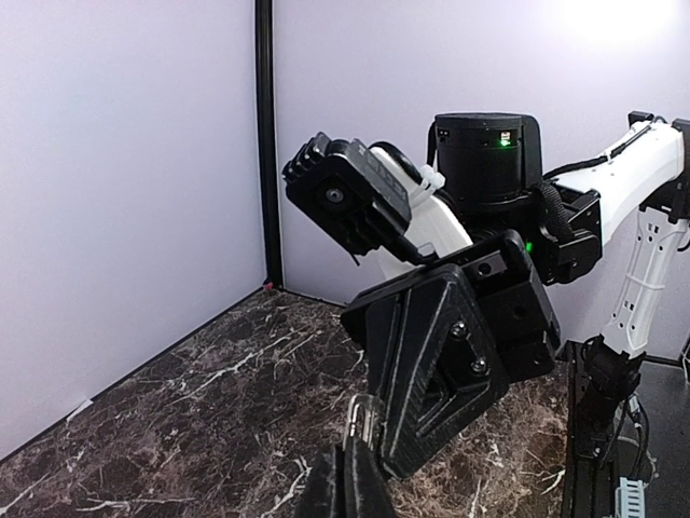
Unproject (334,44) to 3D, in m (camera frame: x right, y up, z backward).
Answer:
(-0.004, 0.454, -0.690)

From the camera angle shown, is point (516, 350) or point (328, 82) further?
point (328, 82)

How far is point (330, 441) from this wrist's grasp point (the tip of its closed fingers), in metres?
0.43

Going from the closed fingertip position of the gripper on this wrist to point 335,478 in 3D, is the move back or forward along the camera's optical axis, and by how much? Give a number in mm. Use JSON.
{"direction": "back", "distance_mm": 19}

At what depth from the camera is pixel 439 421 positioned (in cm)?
13.2

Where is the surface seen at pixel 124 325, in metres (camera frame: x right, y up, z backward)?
(-0.388, -0.118, -0.595)

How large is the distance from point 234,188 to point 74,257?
1.293 feet

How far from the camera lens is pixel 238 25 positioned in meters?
0.69

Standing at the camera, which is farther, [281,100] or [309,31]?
[281,100]

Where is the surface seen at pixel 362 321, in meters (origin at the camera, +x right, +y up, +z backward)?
(0.013, -0.031, -0.186)

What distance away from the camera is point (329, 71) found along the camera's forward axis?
0.72 meters

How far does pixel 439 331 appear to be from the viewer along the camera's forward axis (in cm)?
13.8

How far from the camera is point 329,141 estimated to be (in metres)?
0.14

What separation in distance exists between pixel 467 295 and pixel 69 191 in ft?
1.90

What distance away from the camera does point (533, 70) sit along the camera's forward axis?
1.724ft

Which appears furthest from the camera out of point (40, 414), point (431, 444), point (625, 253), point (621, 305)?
point (625, 253)

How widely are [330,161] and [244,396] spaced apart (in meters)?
0.51

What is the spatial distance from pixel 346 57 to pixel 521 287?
0.69m

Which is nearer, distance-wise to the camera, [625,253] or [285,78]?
[625,253]

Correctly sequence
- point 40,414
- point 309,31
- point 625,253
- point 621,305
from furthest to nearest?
point 309,31, point 625,253, point 40,414, point 621,305

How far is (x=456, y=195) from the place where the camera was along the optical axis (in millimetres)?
217

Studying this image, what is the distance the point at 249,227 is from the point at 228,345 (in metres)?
0.31

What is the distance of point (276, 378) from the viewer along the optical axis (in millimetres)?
600

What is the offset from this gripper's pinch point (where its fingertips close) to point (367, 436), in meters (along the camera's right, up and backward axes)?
(0.008, -0.004, -0.020)

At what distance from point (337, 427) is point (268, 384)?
147mm

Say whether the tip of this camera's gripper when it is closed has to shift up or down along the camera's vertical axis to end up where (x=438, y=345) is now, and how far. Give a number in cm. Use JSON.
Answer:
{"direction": "up", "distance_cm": 2.1}

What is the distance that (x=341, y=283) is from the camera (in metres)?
0.90
